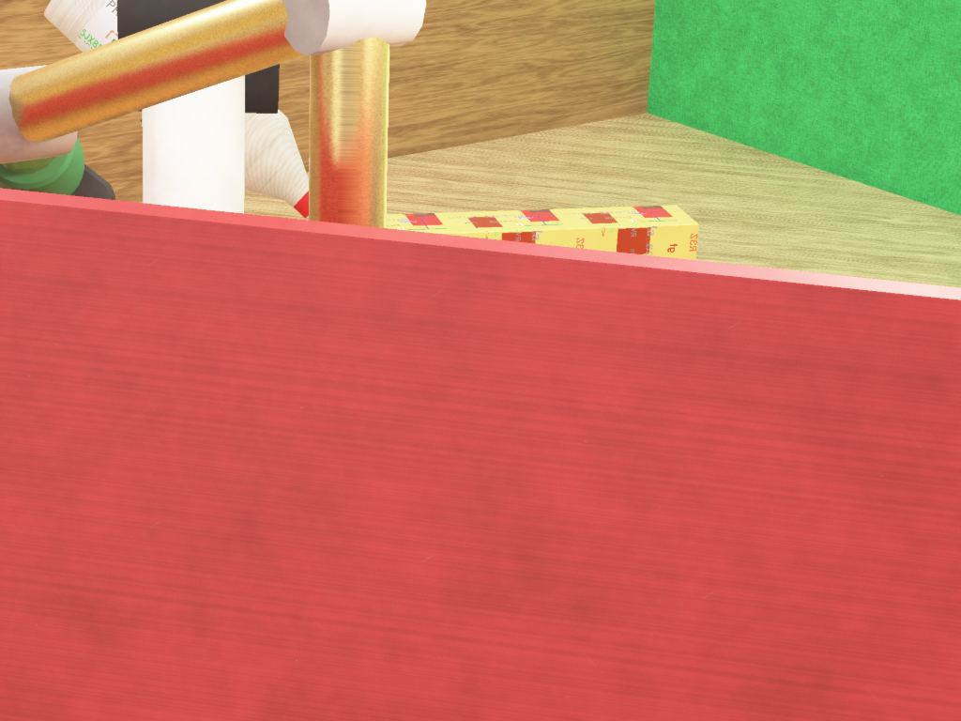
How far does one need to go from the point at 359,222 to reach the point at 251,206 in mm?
3993

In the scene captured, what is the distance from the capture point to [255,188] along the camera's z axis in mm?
2046

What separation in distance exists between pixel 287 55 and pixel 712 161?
15.108 feet

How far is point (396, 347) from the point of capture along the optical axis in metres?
1.166

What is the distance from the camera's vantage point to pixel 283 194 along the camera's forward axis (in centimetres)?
205.1

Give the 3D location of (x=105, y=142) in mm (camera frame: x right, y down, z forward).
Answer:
(-886, -516, 5064)

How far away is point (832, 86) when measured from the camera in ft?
18.523

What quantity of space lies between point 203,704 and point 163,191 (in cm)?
59.7

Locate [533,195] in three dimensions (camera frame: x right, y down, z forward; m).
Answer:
(0.133, -0.414, 5.385)

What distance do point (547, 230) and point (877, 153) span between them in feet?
12.990

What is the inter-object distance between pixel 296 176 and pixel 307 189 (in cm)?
1.6

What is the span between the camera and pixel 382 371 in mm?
1173

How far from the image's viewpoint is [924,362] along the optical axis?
1.114 meters

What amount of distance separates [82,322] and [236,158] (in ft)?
1.914

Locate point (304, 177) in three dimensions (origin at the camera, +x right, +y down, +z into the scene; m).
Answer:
(-0.169, -0.175, 2.055)

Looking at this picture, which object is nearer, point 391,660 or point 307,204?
point 391,660

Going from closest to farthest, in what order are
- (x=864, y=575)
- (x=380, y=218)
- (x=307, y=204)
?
(x=864, y=575) → (x=380, y=218) → (x=307, y=204)

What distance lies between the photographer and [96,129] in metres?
5.037

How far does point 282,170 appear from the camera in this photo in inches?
80.18

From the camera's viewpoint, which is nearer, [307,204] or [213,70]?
[213,70]

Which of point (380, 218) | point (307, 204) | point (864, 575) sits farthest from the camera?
point (307, 204)

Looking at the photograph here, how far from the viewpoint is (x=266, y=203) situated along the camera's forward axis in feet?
17.120
